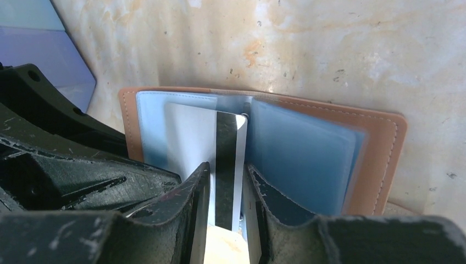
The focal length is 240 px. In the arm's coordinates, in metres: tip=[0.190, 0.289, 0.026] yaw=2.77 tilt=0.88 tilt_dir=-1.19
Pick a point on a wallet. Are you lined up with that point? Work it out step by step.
Wallet: pixel (321, 147)
Where the gripper would land if lowered vertically: (226, 166)
Offset right in the image ≈ 0.056 m
Offset up in the image ≈ 0.025 m
Image right, in the arm's axes = (cos(yaw), sin(yaw)) = (cos(2.77), sin(2.77)) = (-0.932, 0.363)
Image up, in the arm's axes = (-sin(yaw), cos(yaw)) = (-0.363, -0.932)
Move = offset right · image right + offset up · image up = 0.056 · (-0.932, 0.363) + 0.025 · (-0.363, -0.932) = (-0.061, -0.003) m
Goal = tip + move = (0.190, 0.289) + (-0.061, -0.003) = (0.129, 0.286) m
Length of the move = √((-0.061)² + (-0.003)²) = 0.061 m
Lined up (within 0.02 m)? 0.061 ≥ 0.02, so no
